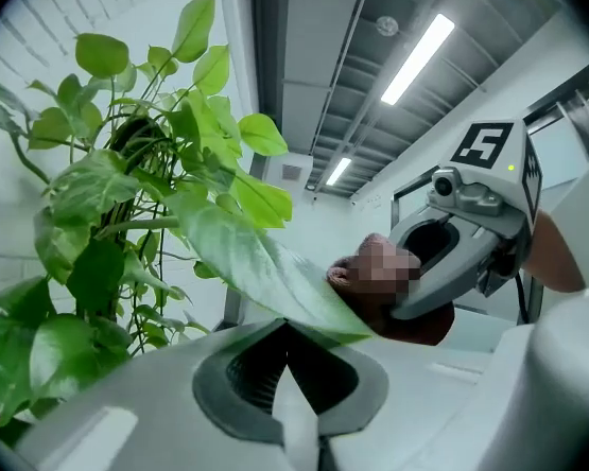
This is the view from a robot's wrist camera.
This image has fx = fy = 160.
What depth would a depth sensor at the camera report for the point at (x=288, y=135)? Reply in plain English.

The camera sees the point at (x=288, y=135) at a depth of 7.6 ft.

Find the distance between the point at (x=373, y=295) and the camera. Reply in plain English.

The point at (x=373, y=295) lies at roughly 0.3 ft from the camera.

How far is it from the point at (x=365, y=211) over to the point at (x=385, y=323)? Reply in plain English.

The 3D distance between the point at (x=365, y=211) and the point at (x=385, y=323) comes to 13.4 ft.

